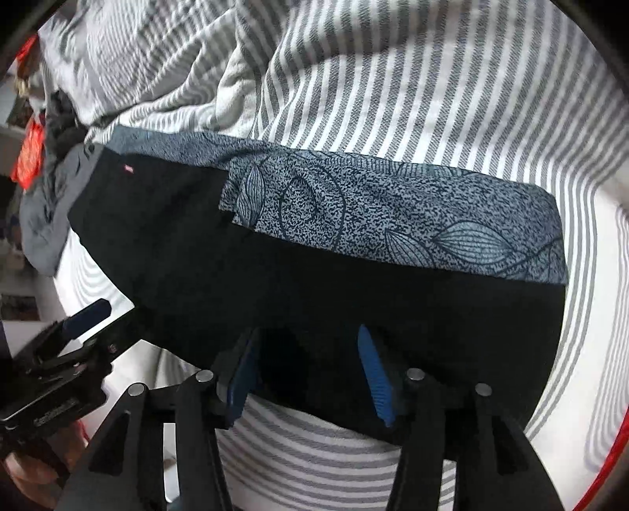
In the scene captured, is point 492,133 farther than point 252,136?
No

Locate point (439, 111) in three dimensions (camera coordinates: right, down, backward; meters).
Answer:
(0.100, -0.121, -0.141)

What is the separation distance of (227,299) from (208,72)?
273mm

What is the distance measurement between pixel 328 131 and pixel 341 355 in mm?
179

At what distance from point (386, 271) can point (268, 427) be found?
0.465ft

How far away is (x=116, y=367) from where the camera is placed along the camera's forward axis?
0.235 m

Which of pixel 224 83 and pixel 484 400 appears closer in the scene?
pixel 484 400

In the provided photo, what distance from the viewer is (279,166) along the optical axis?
0.148 m

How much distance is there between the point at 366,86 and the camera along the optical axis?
0.156 meters

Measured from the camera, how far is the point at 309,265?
0.483ft

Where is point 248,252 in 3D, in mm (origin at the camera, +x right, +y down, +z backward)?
(-44, -11, -168)

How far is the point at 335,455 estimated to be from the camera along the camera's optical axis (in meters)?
0.139

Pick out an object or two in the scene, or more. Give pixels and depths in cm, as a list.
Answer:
- blue-grey leaf-patterned garment [393, 220]: 11.9 cm
- grey-and-white striped duvet [393, 79]: 14.1 cm

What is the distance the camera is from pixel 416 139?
0.533 ft

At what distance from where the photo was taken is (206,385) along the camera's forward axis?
0.067 metres

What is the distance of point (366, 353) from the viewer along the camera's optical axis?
0.332ft

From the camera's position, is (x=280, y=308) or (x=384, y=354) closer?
(x=384, y=354)

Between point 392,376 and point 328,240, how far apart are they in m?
0.083
